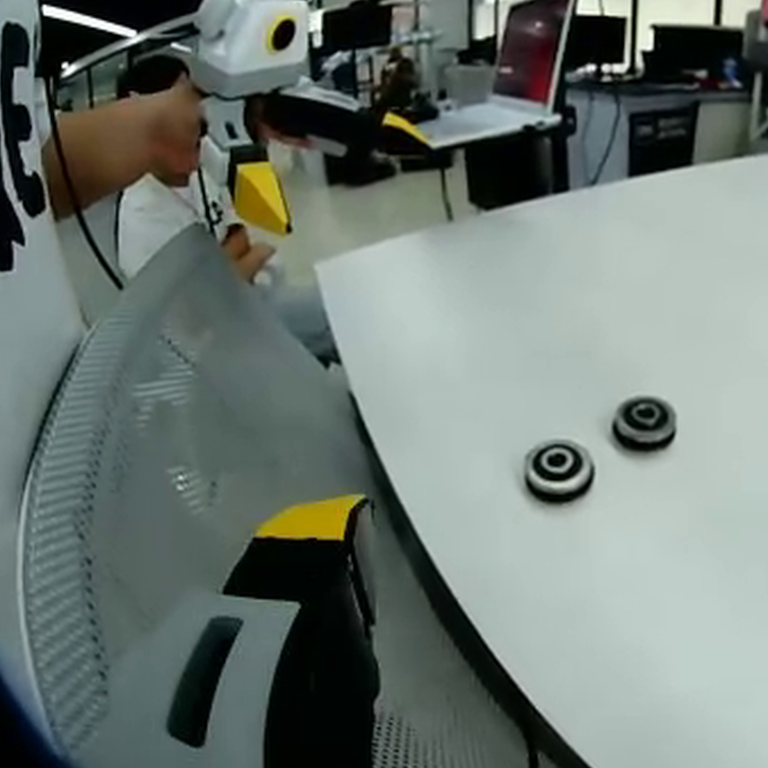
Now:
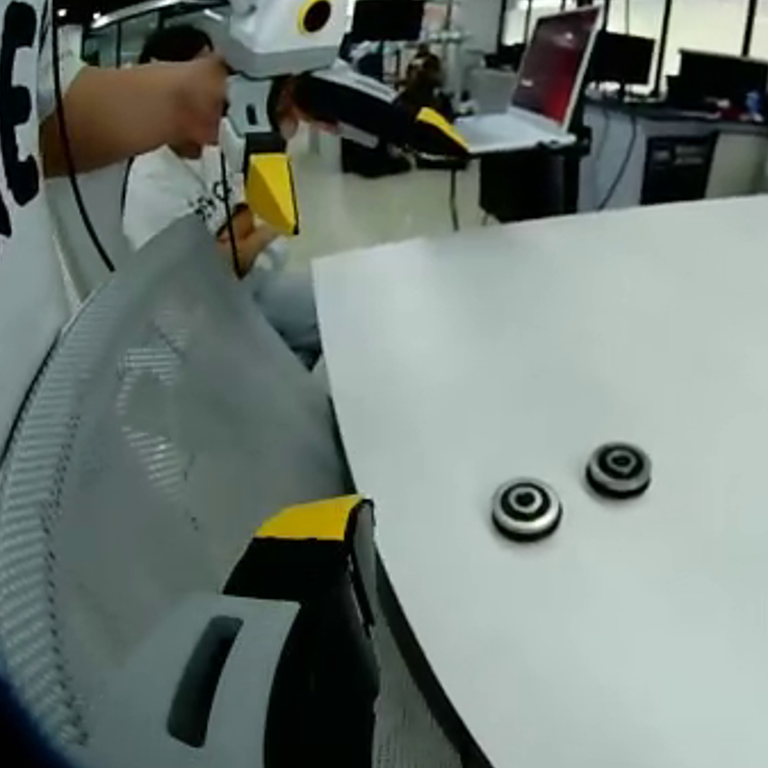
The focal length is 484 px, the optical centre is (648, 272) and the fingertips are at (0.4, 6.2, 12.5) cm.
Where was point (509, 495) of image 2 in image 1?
[540, 458]
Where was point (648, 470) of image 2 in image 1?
[672, 420]
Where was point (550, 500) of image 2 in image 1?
[581, 458]
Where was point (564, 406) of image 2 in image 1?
[580, 370]
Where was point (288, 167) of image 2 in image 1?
[274, 175]
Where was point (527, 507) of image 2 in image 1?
[559, 467]
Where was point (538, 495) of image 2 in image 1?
[569, 455]
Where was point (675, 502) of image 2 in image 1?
[700, 451]
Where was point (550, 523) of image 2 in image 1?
[583, 482]
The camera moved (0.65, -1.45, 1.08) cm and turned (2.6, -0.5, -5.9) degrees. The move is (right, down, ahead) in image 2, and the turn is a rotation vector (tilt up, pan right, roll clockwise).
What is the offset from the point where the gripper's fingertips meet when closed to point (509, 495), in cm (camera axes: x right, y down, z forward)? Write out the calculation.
Same point in image 1: (540, 458)
Lens distortion: too large to triangulate
Estimated depth ≈ 26.4 cm
Right of the camera ≈ -8.5 cm
Down from the camera ≈ 13.6 cm
From the fingertips = (right, down, depth) - fingertips = (-8.5, 13.6, 26.4) - (0.4, 6.2, 12.5) = (-8.9, 7.4, 13.9) cm
Between the fingers? no
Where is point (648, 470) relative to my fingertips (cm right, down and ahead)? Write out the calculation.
Same point in image 1: (672, 420)
Lens distortion: too large to triangulate
Estimated depth ≈ 30.3 cm
Right of the camera ≈ 0.0 cm
Down from the camera ≈ 13.2 cm
From the fingertips = (right, down, depth) - fingertips = (0.0, 13.2, 30.3) - (0.4, 6.2, 12.5) = (-0.4, 7.0, 17.8) cm
Between the fingers? no
